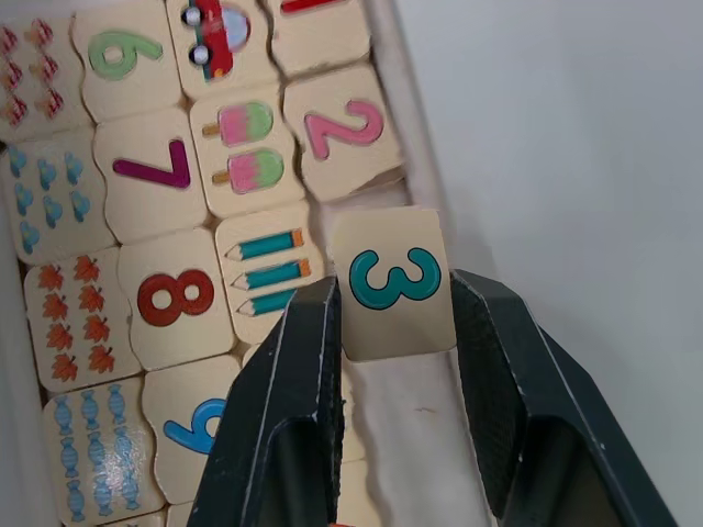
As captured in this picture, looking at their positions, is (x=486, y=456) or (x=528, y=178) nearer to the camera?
(x=486, y=456)

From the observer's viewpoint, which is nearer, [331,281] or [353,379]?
[331,281]

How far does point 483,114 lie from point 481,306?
0.234 feet

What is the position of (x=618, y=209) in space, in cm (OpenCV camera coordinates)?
(7.9, -1.5, 12.5)

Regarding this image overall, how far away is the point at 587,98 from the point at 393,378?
0.329 ft

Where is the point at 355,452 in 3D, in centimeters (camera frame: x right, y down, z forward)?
(0.1, 5.2, 11.7)

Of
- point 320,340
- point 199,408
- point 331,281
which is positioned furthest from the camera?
point 199,408

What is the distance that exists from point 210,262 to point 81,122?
0.056 metres

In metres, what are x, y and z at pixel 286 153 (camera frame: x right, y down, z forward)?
(-0.018, -0.031, 0.122)

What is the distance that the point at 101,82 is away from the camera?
12.4cm

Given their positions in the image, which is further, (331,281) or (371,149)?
(371,149)

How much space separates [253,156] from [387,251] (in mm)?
51

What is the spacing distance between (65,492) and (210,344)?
5.7 cm

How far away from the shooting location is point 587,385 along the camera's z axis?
0.064 metres

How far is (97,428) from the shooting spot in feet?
0.385

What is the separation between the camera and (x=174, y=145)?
0.400ft

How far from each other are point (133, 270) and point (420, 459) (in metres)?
0.095

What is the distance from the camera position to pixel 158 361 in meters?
0.118

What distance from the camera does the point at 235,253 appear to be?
12.0 cm

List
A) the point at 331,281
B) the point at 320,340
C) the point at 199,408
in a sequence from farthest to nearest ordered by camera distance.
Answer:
the point at 199,408 → the point at 331,281 → the point at 320,340

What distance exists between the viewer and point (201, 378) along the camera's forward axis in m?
0.118

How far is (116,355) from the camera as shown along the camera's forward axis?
11.8cm

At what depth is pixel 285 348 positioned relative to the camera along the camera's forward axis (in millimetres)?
71
